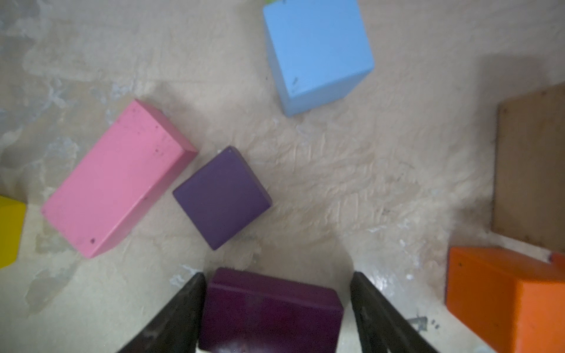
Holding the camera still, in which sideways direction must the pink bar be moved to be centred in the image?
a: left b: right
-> b: right
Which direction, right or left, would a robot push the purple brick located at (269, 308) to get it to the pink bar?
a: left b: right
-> a: left
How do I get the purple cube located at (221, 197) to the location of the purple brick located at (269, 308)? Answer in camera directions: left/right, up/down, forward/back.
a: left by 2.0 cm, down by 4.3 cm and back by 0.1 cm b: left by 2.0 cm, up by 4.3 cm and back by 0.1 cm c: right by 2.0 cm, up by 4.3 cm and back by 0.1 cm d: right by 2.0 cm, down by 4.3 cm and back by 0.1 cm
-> d: right by 2.0 cm, down by 4.3 cm and back by 0.1 cm
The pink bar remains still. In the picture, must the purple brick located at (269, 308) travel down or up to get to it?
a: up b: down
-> a: up
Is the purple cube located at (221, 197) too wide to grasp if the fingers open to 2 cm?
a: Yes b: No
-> a: Yes
